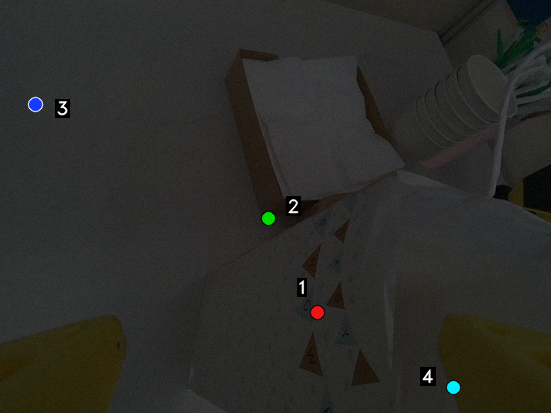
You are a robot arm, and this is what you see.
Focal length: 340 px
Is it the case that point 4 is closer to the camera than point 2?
yes
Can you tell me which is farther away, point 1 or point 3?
point 3
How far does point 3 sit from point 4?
around 416 mm
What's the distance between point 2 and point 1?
around 275 mm
